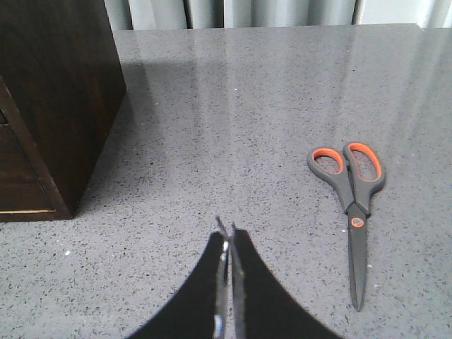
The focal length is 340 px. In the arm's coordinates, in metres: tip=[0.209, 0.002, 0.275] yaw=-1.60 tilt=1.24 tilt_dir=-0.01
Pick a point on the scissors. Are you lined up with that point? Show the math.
Scissors: at (355, 191)
Where the gripper would land if lowered straight down: below the image
Error right in the image ≈ 0.117 m
Error up in the image ≈ 0.172 m
Image right, in the arm's axes = (cos(yaw), sin(yaw)) = (cos(-1.60), sin(-1.60)) = (-0.029, -1.000)
Image up, in the arm's axes = (-sin(yaw), cos(yaw)) = (1.000, -0.029)
Move = error right × image right + error up × image up = 0.117 × (-0.029, -1.000) + 0.172 × (1.000, -0.029) = (0.169, -0.122) m
New position = tip + move = (0.209, 0.002) + (0.169, -0.122) = (0.378, -0.120) m
Distance to move = √(0.169² + (-0.122)²) = 0.208 m
Lined up (within 0.02 m)? 0.208 ≥ 0.02, so no
